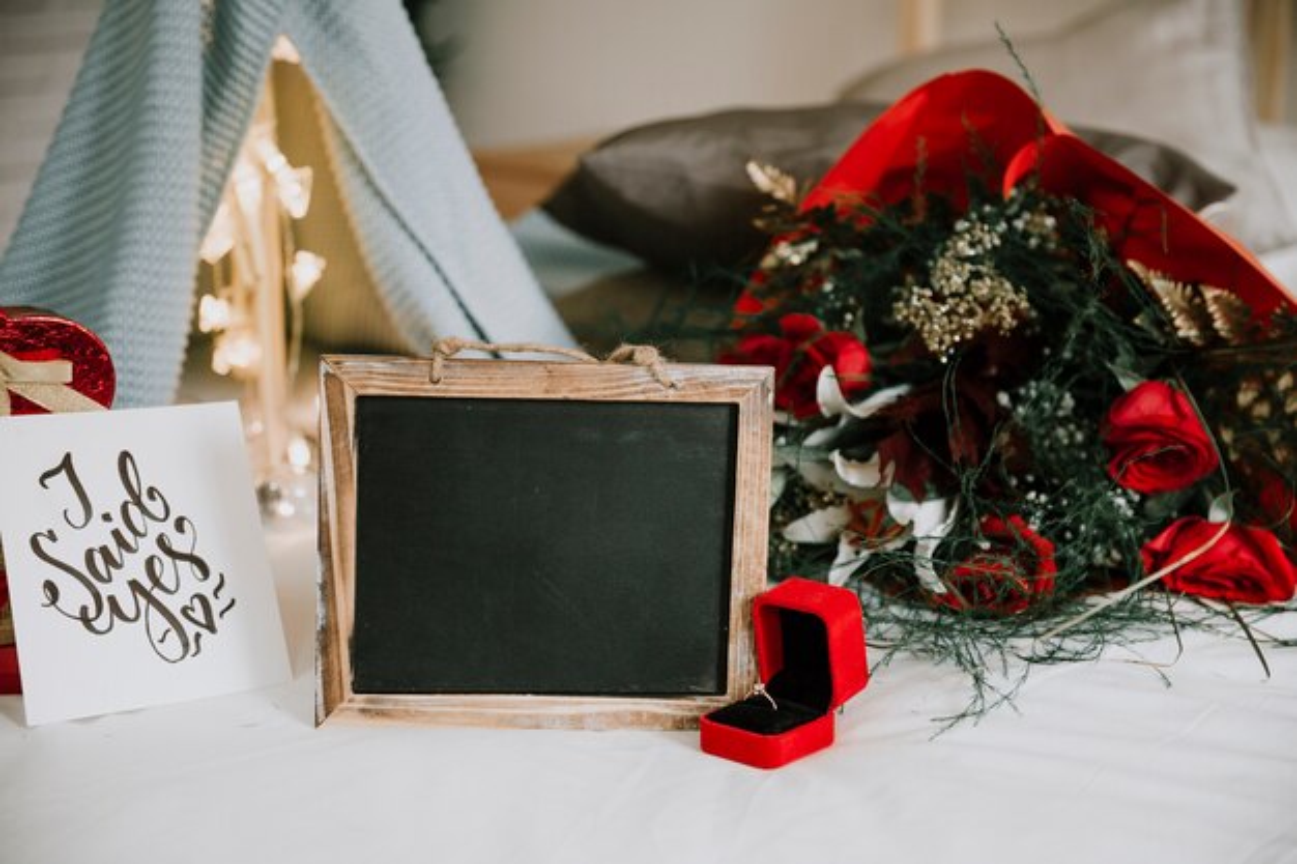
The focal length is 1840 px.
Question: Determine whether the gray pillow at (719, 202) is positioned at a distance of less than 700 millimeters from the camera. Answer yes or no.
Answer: No.

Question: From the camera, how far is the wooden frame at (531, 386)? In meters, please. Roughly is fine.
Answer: Approximately 0.93 meters.

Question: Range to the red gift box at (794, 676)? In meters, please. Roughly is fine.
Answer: Approximately 0.93 meters.

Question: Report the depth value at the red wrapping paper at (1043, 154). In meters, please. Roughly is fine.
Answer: Approximately 1.14 meters.

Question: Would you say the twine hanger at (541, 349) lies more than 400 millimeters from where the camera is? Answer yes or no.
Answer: Yes.

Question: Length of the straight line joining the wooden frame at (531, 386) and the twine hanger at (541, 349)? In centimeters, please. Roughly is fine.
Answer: Approximately 2 centimeters.

